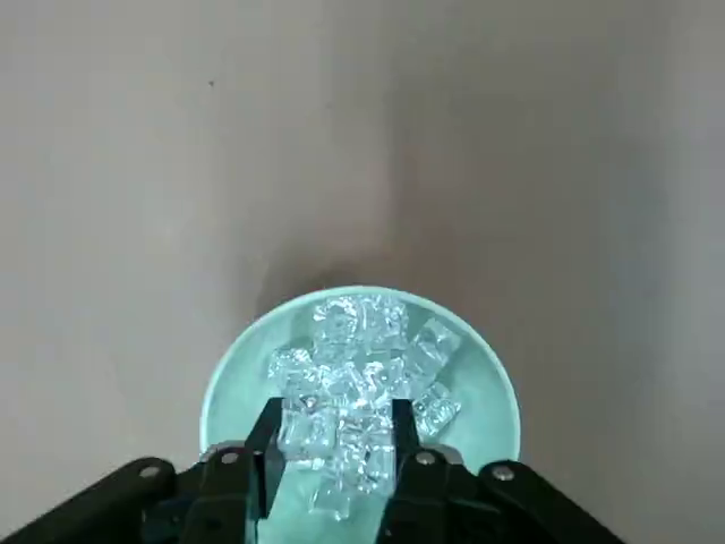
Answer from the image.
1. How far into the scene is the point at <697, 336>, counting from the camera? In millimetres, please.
approximately 232 millimetres
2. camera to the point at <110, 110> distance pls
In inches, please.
approximately 8.3 inches
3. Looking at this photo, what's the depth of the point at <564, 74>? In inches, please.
approximately 8.3 inches
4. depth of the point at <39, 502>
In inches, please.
approximately 9.6 inches
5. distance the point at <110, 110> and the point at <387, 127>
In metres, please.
approximately 0.135 metres
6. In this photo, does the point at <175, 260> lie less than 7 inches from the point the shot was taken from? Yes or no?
no
